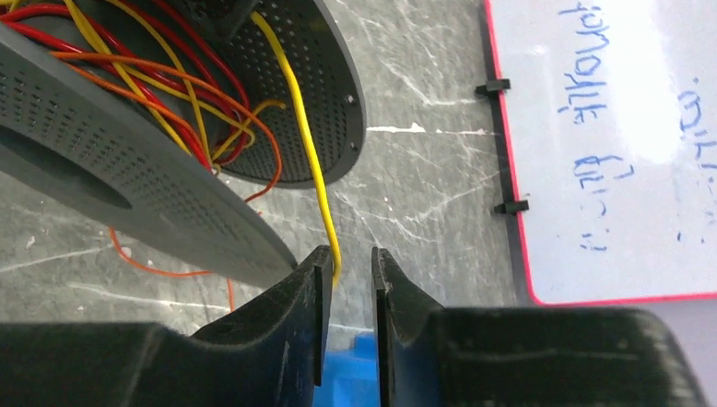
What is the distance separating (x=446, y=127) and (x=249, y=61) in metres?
0.34

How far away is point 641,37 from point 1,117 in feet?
1.87

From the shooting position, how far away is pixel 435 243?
43.6cm

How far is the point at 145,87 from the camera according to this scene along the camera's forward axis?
139 mm

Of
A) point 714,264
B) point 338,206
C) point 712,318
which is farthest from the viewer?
point 712,318

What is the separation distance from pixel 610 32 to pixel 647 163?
16.0 centimetres

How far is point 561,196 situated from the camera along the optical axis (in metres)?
0.48

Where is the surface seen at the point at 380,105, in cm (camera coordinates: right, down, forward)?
(2.2, -9.7, 40.0)

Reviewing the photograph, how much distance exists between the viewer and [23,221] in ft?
0.73

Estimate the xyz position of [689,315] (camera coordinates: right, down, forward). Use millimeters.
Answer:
(423, 142, 494)

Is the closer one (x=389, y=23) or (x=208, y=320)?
(x=208, y=320)

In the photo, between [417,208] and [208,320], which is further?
[417,208]

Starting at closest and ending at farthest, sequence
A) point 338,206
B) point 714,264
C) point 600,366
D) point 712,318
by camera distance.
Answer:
1. point 600,366
2. point 338,206
3. point 714,264
4. point 712,318

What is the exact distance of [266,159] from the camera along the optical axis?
205 millimetres

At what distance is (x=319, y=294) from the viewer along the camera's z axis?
4.64 inches

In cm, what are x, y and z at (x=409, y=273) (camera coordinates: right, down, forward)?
(5.2, 7.2, 40.8)

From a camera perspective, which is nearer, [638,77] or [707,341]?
[638,77]

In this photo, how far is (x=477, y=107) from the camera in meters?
0.51

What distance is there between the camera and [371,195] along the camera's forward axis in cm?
38.3

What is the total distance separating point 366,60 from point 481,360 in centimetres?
39.4

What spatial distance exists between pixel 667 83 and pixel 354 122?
46.6cm

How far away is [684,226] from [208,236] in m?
0.52

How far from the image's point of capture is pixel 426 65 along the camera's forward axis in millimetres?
450
